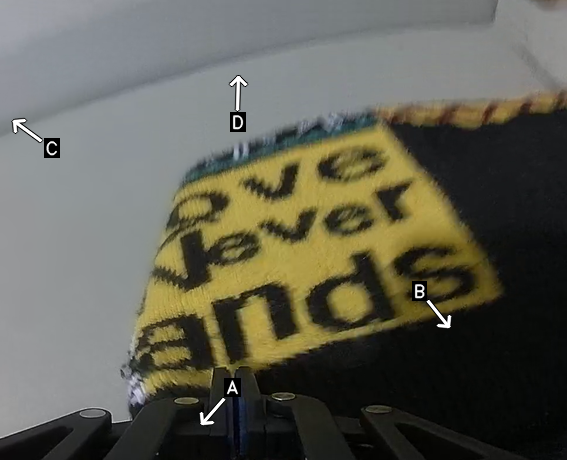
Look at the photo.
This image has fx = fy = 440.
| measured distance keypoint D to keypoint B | 15.4 inches. |
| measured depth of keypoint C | 20.6 inches. |
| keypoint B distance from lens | 5.8 inches. |
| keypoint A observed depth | 3.7 inches. |
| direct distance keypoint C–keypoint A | 23.5 inches. |
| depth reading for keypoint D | 18.2 inches. |
